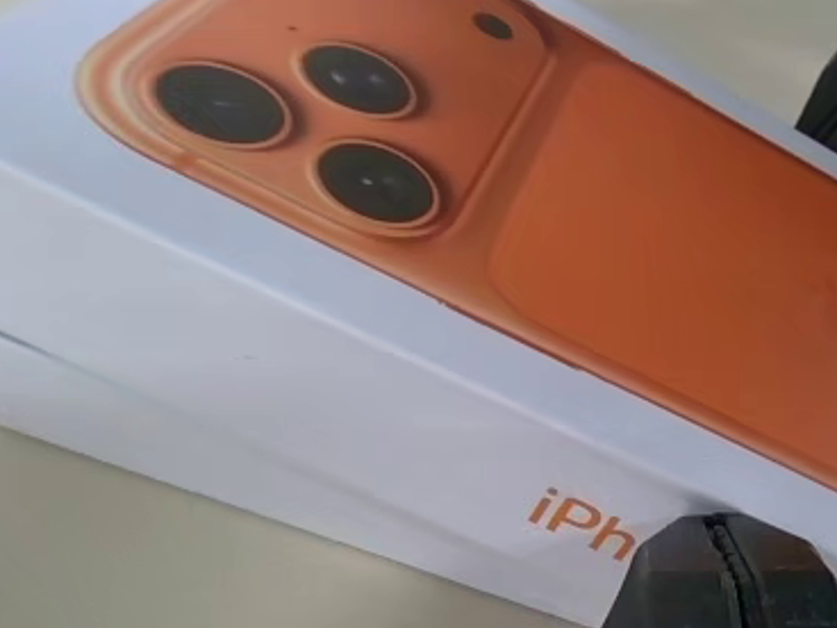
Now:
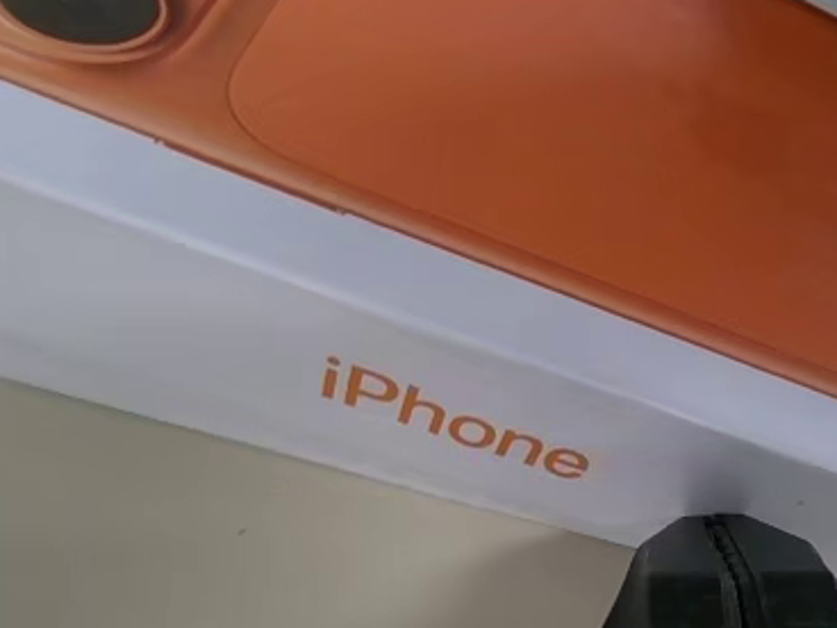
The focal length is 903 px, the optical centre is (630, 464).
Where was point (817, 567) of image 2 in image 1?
on the gripper
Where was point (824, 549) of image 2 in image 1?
out of view
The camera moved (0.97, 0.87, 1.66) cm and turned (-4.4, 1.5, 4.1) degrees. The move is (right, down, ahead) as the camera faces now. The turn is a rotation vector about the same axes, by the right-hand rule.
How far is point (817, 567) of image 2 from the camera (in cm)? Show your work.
In image 1: it moves with the camera, so can't triangulate
Estimated depth ≈ 7.8 cm
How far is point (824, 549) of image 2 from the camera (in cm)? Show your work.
In image 1: out of view, so can't triangulate
Estimated depth ≈ 10.4 cm
